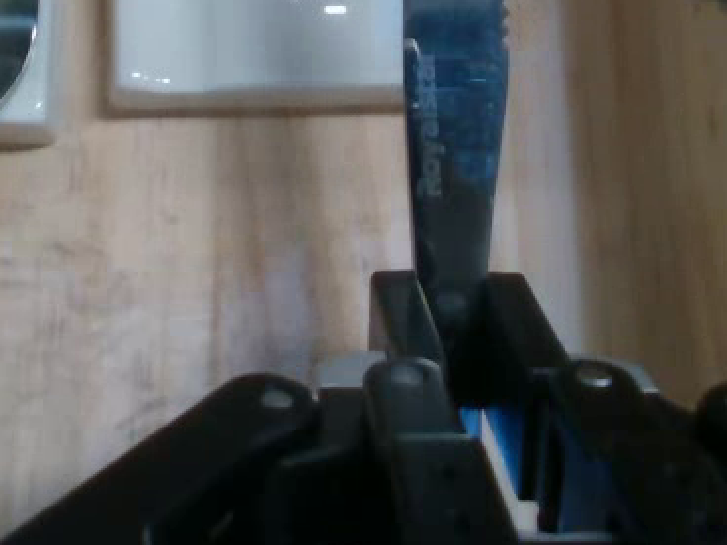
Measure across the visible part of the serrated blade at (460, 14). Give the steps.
Actual size ≈ 1.5 cm
Endpoints: (403, 14), (504, 14)
Apparent size = 504 - 403 = 101 px
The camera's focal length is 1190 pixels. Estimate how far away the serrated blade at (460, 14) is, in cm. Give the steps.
Depth = focal length * actual size / apparent size = 1190 * 1.5 / 101 = 17.7 cm
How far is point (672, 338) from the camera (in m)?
0.257
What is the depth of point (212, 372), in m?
0.254
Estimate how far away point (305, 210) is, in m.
0.263
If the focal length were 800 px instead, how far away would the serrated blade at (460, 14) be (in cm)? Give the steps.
Depth = focal length * actual size / apparent size = 800 * 1.5 / 101 = 11.9 cm
